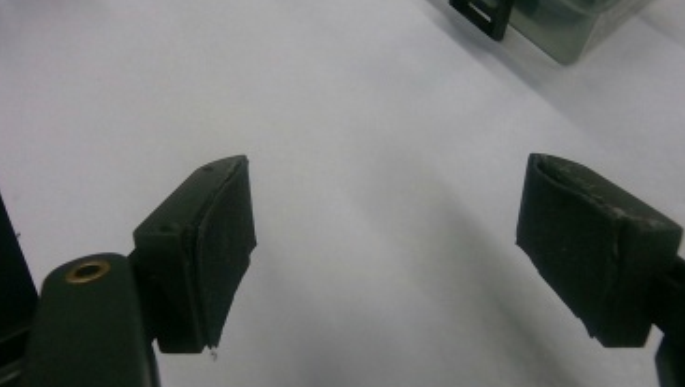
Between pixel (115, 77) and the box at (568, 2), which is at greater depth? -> Pixel (115, 77)
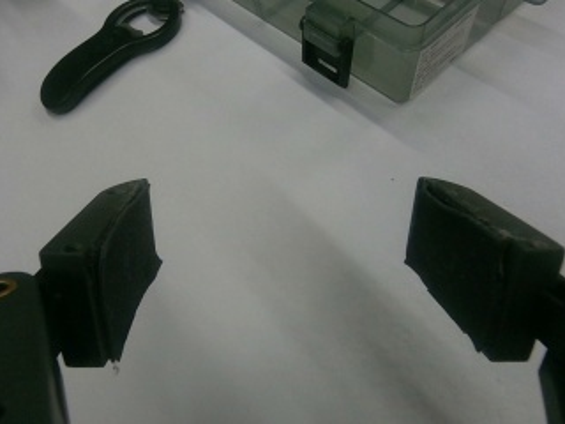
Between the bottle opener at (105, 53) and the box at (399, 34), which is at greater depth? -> The bottle opener
